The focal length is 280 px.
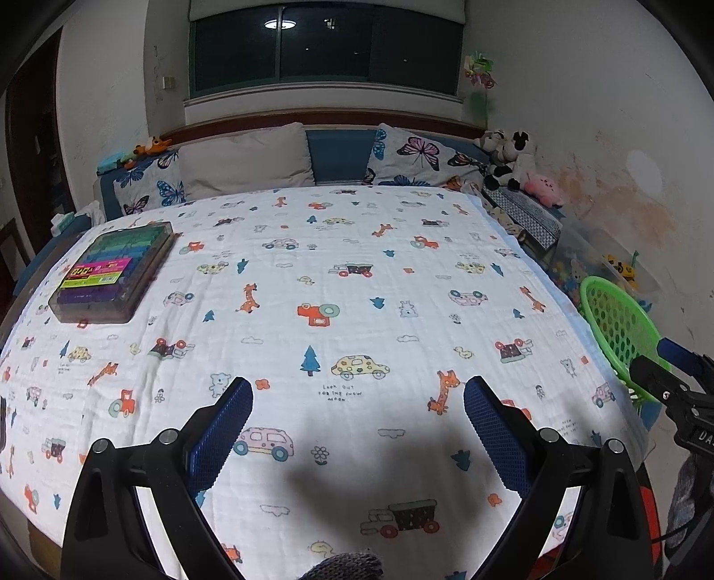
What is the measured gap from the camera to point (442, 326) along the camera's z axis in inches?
11.31

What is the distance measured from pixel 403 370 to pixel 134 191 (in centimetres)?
143.8

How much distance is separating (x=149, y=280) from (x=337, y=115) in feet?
4.608

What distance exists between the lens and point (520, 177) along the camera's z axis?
1070 mm

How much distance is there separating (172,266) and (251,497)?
1.148ft

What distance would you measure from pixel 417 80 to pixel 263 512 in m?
2.362

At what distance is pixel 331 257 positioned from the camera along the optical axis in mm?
373

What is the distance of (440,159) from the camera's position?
1.129 meters

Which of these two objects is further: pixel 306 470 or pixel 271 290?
pixel 271 290

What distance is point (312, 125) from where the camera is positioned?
1276 mm

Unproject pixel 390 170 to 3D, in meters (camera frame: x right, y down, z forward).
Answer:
(0.155, -0.600, 1.128)

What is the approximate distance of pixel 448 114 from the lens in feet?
5.420

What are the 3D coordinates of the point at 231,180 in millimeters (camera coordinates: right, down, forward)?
(-521, -513, 983)

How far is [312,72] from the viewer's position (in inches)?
56.58

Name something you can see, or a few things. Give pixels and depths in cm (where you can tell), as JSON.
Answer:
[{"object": "bed", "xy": [357, 277], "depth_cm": 34.2}, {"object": "green basket", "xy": [622, 330]}, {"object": "dark window", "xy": [325, 45]}]

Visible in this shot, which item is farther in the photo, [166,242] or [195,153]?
[195,153]

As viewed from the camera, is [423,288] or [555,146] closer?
[423,288]

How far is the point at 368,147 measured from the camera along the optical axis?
114.9 centimetres
